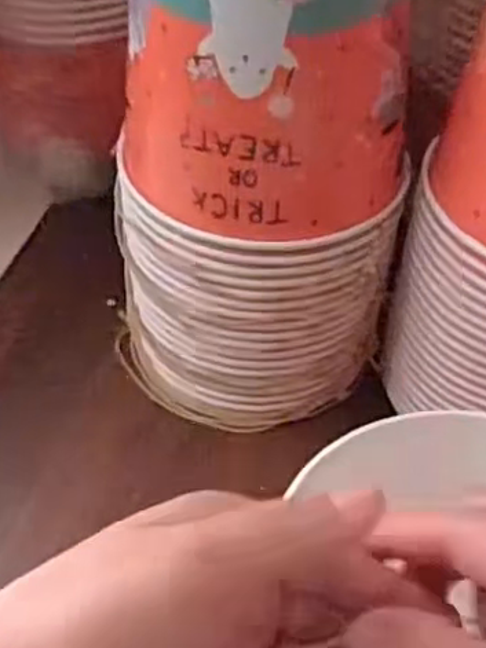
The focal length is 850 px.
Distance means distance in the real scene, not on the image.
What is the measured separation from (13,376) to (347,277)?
0.756ft

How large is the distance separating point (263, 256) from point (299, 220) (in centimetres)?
2.8

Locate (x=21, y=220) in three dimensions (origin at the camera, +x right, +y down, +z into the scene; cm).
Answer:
(-17.6, -8.0, 70.1)

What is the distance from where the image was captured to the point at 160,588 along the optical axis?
0.196m

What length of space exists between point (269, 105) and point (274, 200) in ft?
0.161

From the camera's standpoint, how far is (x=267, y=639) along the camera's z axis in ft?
0.819

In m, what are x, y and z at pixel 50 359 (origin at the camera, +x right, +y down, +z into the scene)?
(-0.127, 0.025, 0.568)

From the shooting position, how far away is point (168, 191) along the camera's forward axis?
1.532 ft

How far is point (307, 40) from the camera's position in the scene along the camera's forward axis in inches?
15.54

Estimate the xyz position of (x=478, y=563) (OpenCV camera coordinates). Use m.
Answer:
(0.063, 0.064, 0.220)

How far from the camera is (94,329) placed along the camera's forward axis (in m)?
0.590

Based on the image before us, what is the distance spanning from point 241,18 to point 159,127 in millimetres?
83

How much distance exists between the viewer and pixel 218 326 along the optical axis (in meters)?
0.492

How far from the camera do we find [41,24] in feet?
1.896

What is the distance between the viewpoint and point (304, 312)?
18.79 inches

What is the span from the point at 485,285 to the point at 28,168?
39.0 centimetres

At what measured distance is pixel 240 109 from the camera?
16.20 inches
